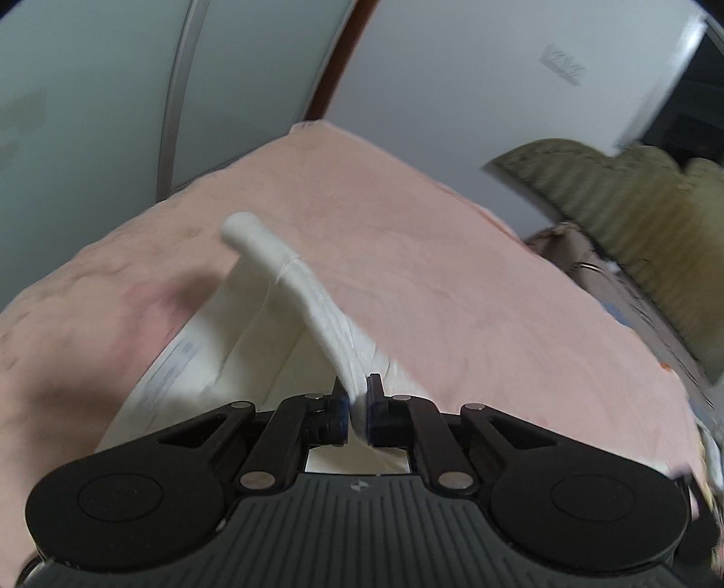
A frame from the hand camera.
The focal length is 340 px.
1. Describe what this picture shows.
A black two-fingered gripper is over a pink-covered bed, holding a piece of white fabric, with a scalloped olive headboard or cushion off to the right and pale panels behind.
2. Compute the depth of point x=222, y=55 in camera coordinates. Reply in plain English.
In camera coordinates, point x=222, y=55 has a depth of 59.5 centimeters.
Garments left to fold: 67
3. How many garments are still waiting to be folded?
There are 67 garments left to fold.
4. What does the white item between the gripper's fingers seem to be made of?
It seems to be made of soft cloth.
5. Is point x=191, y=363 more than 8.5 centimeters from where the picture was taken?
Yes
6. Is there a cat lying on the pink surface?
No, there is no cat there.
